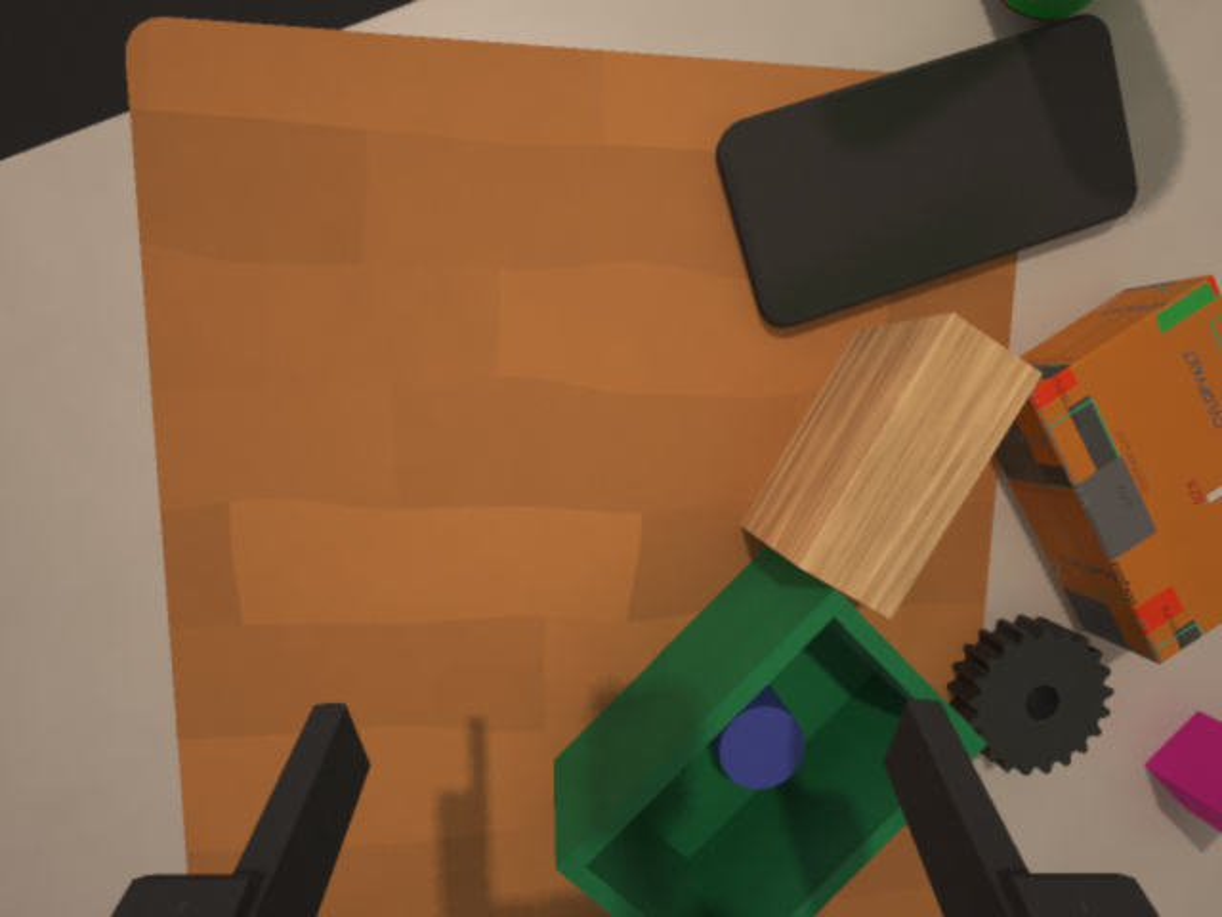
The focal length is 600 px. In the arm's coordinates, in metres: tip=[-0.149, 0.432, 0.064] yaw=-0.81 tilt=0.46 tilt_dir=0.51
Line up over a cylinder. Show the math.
Cylinder: pixel (760, 744)
Spot straight below the gripper: (586, 564)
Error right in the image ≈ 0.052 m
Error up in the image ≈ -0.052 m
Image right, in the arm's axes = (cos(yaw), sin(yaw)) = (cos(-0.81), sin(-0.81)) = (0.689, -0.724)
Image up, in the arm's axes = (-sin(yaw), cos(yaw)) = (0.724, 0.689)
Move = error right × image right + error up × image up = 0.052 × (0.689, -0.724) + (-0.052) × (0.724, 0.689) = (-0.002, -0.073) m
Target = tip + move = (-0.149, 0.432) + (-0.002, -0.073) = (-0.151, 0.359) m
Distance to move = √((-0.002)² + (-0.073)²) = 0.073 m
Already lined up (within 0.02 m)? 0.073 ≥ 0.02, so no
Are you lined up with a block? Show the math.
Block: pixel (890, 455)
Spot straight below the gripper: (586, 564)
Error right in the image ≈ 0.082 m
Error up in the image ≈ 0.042 m
Image right, in the arm's axes = (cos(yaw), sin(yaw)) = (cos(-0.81), sin(-0.81)) = (0.689, -0.724)
Image up, in the arm's axes = (-sin(yaw), cos(yaw)) = (0.724, 0.689)
Move = error right × image right + error up × image up = 0.082 × (0.689, -0.724) + 0.042 × (0.724, 0.689) = (0.087, -0.030) m
Target = tip + move = (-0.149, 0.432) + (0.087, -0.030) = (-0.062, 0.402) m
Distance to move = √(0.087² + (-0.030)²) = 0.092 m
Lined up (within 0.02 m)? 0.092 ≥ 0.02, so no
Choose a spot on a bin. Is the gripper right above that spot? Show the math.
Bin: pixel (703, 812)
Spot straight below the gripper: (586, 564)
Error right in the image ≈ 0.041 m
Error up in the image ≈ -0.099 m
Image right, in the arm's axes = (cos(yaw), sin(yaw)) = (cos(-0.81), sin(-0.81)) = (0.689, -0.724)
Image up, in the arm's axes = (-sin(yaw), cos(yaw)) = (0.724, 0.689)
Move = error right × image right + error up × image up = 0.041 × (0.689, -0.724) + (-0.099) × (0.724, 0.689) = (-0.043, -0.098) m
Target = tip + move = (-0.149, 0.432) + (-0.043, -0.098) = (-0.192, 0.334) m
Distance to move = √((-0.043)² + (-0.098)²) = 0.107 m
Lined up (within 0.02 m)? 0.107 ≥ 0.02, so no
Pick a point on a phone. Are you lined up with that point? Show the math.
Phone: pixel (928, 170)
Spot straight below the gripper: (586, 564)
Error right in the image ≈ 0.117 m
Error up in the image ≈ 0.133 m
Image right, in the arm's axes = (cos(yaw), sin(yaw)) = (cos(-0.81), sin(-0.81)) = (0.689, -0.724)
Image up, in the arm's axes = (-sin(yaw), cos(yaw)) = (0.724, 0.689)
Move = error right × image right + error up × image up = 0.117 × (0.689, -0.724) + 0.133 × (0.724, 0.689) = (0.177, 0.007) m
Target = tip + move = (-0.149, 0.432) + (0.177, 0.007) = (0.028, 0.439) m
Distance to move = √(0.177² + 0.007²) = 0.177 m
Lined up (within 0.02 m)? 0.177 ≥ 0.02, so no
